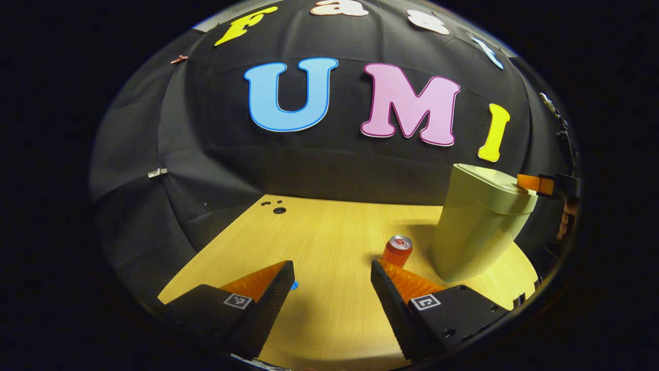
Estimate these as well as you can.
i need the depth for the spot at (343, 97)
45.4 cm
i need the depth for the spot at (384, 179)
60.0 cm
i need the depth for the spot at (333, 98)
45.8 cm
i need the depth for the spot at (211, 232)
65.6 cm
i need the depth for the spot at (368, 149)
54.1 cm
